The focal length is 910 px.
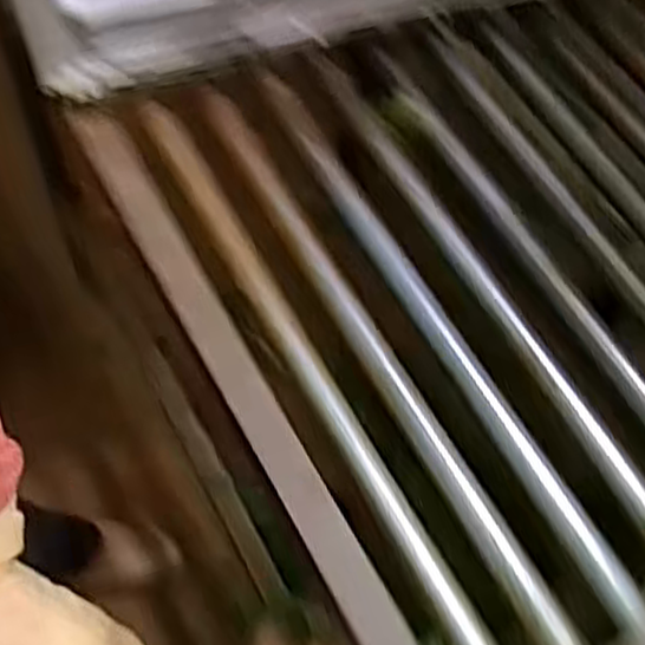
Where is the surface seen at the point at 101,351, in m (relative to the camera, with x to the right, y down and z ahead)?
(-0.341, 0.042, 1.388)

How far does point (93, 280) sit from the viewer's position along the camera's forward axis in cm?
138.1

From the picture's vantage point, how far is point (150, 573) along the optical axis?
1272mm

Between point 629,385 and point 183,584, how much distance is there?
82.0cm

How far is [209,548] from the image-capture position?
125.9 centimetres

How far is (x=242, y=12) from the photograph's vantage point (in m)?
0.63

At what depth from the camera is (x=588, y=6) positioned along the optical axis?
0.69 meters

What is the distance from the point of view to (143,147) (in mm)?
654

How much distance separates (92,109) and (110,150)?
1.28 inches

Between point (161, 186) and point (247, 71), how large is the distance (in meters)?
0.11

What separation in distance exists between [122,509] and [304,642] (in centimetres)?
43.2

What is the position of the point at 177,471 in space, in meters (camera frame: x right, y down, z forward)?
(-0.203, 0.205, 1.278)

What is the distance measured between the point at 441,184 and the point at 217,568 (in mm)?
738

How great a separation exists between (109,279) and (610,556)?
3.142 ft

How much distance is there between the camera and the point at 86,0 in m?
0.60

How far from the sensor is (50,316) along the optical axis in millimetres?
1432

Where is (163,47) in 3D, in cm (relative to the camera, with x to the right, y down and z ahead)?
(-11.5, -19.9, 63.5)

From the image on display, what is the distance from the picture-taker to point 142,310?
134.9 centimetres
